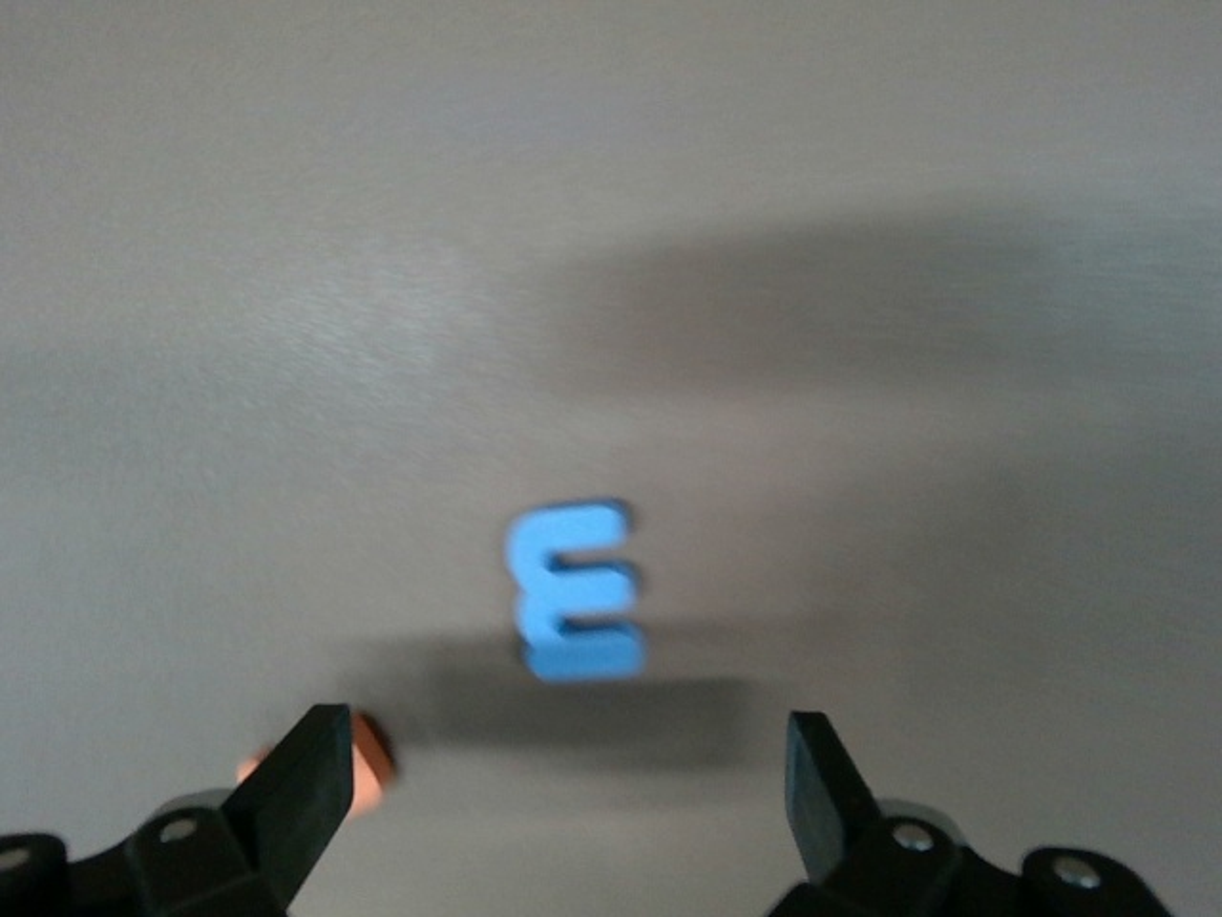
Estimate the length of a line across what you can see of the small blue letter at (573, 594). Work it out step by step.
True size ≈ 3.9 cm
Endpoints: (564, 504), (583, 679)
Size in pixels = √((583 − 564)² + (679 − 504)²) = 176 px
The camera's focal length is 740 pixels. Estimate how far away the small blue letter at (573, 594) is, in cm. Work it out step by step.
Depth = focal length × true size / size in pixels = 740 × 3.9 / 176 = 16.4 cm
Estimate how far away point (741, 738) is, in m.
0.170
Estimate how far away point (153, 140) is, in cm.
15.8
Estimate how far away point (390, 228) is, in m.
0.157
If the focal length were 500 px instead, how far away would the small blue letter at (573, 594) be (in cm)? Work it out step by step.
Depth = focal length × true size / size in pixels = 500 × 3.9 / 176 = 11.1 cm
